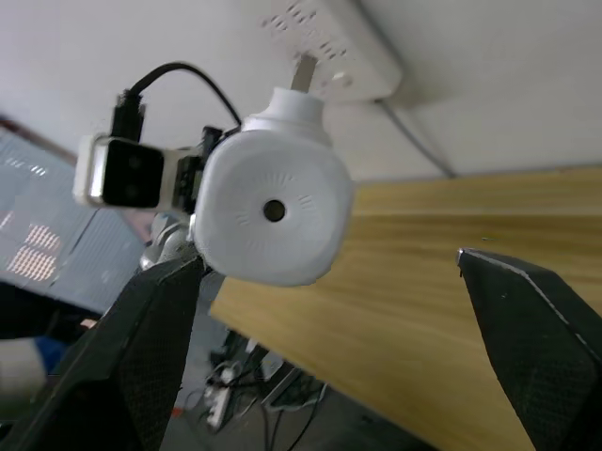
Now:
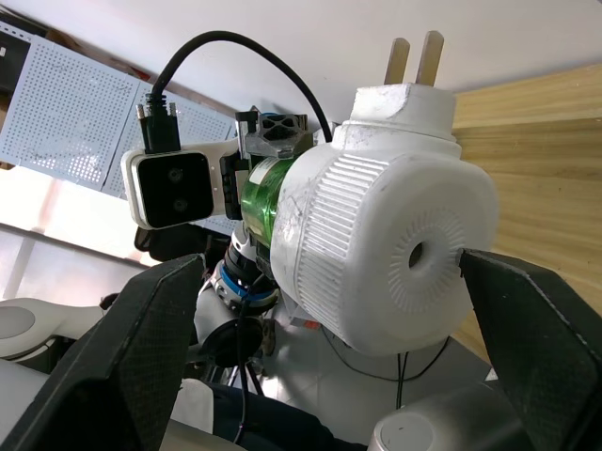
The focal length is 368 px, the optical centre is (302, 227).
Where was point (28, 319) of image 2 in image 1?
out of view
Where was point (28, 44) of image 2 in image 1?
out of view
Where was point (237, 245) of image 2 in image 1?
hidden
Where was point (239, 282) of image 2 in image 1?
hidden
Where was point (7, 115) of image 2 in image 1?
out of view
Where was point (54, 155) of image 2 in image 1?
out of view
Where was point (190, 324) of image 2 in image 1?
on the gripper
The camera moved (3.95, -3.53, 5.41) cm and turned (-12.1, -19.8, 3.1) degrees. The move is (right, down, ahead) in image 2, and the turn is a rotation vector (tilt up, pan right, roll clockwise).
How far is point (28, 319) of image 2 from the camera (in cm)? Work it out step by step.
Match in image 1: out of view, so can't triangulate
Depth by eye ≈ 28.1 cm
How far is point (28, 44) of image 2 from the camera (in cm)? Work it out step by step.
Match in image 1: out of view, so can't triangulate
Depth by eye ≈ 113.7 cm
